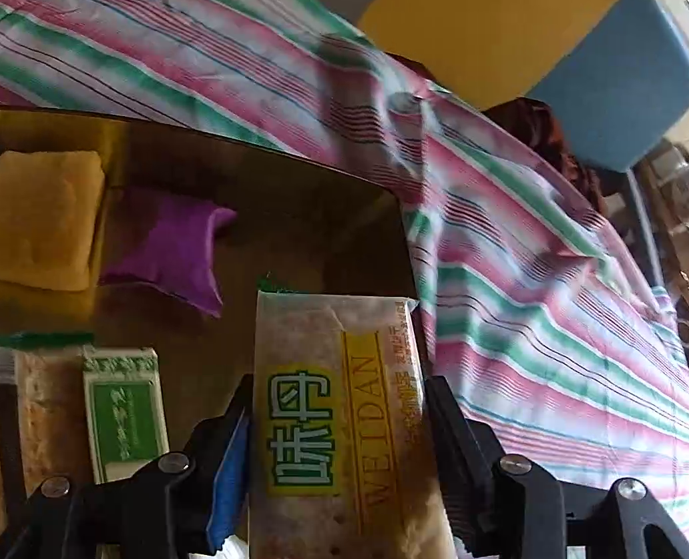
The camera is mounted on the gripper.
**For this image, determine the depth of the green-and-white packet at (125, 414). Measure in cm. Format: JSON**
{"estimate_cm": 12.5}

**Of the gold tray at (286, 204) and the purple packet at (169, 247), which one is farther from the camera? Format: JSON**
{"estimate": "gold tray"}

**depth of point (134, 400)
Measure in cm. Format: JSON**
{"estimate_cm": 12.9}

